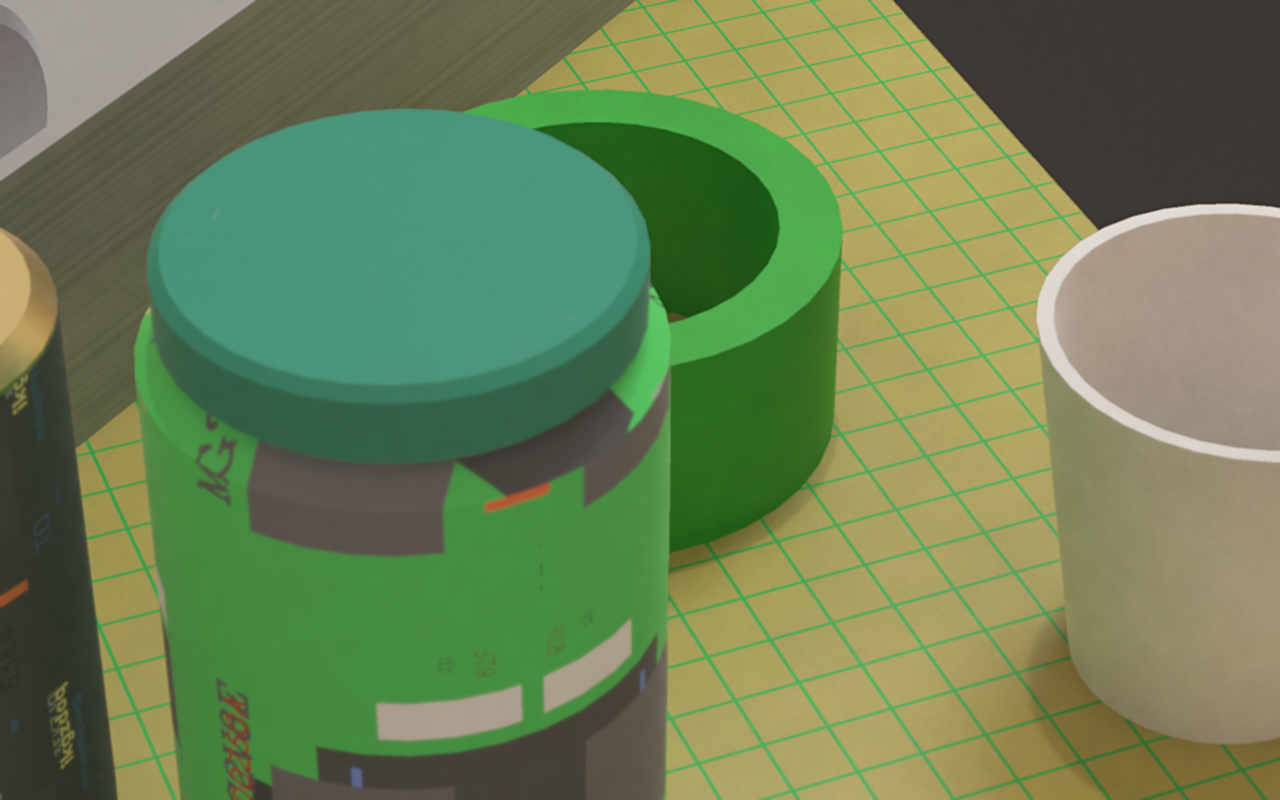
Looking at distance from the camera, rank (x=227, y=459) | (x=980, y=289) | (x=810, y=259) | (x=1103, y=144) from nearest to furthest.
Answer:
(x=227, y=459) < (x=810, y=259) < (x=980, y=289) < (x=1103, y=144)

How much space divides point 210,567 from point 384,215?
61 mm

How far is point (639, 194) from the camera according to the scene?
766 millimetres

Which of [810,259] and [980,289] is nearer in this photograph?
[810,259]

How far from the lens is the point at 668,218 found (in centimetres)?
76.8

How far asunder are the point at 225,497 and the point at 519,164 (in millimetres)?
74

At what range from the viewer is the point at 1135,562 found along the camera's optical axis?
64.6 centimetres

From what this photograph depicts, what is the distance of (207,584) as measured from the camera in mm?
551

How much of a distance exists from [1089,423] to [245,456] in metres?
0.17

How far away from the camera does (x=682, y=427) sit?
0.70 meters

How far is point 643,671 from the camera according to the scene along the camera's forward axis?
22.76 inches

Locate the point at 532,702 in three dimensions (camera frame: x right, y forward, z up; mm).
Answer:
(-17, 557, -48)

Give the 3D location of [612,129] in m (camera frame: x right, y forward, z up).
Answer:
(-0.006, 0.757, 0.058)

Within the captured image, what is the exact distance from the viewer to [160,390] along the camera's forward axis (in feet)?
1.79

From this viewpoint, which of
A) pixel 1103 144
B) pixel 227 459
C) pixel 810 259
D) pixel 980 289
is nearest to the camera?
pixel 227 459

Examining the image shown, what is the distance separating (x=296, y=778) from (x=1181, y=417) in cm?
21.7

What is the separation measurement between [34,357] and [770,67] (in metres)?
0.33

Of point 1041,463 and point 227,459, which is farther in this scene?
point 1041,463

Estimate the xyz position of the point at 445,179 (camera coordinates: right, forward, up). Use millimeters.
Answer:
(-31, 561, 35)

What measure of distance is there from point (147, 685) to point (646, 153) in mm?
164

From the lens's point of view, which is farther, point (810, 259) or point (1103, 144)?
point (1103, 144)

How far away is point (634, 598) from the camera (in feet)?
1.85

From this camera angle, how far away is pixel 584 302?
53.4cm
